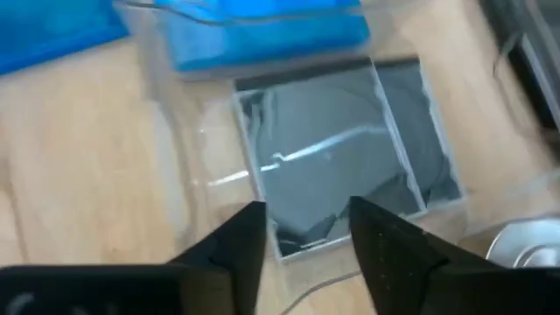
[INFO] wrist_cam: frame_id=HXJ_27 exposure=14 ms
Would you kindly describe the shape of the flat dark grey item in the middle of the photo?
It is roughly rectangular, with straight edges.
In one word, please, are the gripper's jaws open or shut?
Open
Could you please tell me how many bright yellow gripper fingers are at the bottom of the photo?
Two, but they're black, not yellow.
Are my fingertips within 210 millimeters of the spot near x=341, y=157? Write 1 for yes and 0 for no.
1
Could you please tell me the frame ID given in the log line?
The frame ID is HXJ_27.
